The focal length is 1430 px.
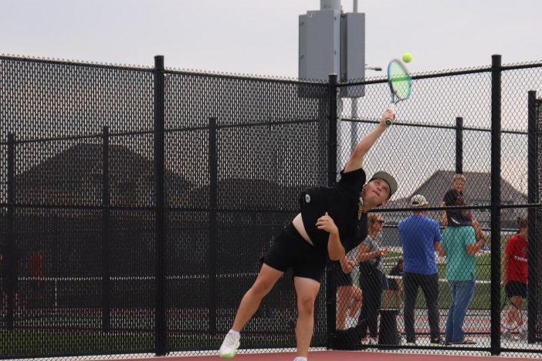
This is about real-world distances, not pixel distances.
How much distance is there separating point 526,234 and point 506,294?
1.03 meters

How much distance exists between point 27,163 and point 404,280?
4584mm

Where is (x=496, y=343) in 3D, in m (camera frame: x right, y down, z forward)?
(2.27, 1.64, 14.33)

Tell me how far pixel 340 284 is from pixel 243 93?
2362 millimetres

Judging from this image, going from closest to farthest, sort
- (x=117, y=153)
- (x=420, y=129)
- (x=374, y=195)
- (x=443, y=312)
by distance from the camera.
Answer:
(x=374, y=195)
(x=117, y=153)
(x=420, y=129)
(x=443, y=312)

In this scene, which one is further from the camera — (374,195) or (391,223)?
(391,223)

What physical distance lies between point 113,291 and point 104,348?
59 centimetres

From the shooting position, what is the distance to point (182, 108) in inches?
560

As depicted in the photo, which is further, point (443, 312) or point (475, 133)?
point (443, 312)

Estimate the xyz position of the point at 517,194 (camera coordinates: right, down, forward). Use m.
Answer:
(2.64, 0.15, 15.28)

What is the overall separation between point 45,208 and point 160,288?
5.01 feet

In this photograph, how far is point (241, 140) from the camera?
48.1 ft

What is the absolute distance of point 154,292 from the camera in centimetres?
1406

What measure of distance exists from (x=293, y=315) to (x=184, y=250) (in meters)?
1.61

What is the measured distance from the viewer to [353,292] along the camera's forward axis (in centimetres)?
1536

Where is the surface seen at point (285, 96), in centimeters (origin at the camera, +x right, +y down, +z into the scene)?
(15, -88, 1512)

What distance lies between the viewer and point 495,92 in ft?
46.7

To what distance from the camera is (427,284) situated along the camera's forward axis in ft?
50.6

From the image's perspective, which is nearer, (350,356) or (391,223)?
(350,356)

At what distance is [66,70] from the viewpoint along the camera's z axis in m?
13.4

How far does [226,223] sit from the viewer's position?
14.5 metres

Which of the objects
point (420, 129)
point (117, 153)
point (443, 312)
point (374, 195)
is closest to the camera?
point (374, 195)

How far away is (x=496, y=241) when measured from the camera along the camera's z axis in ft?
46.7
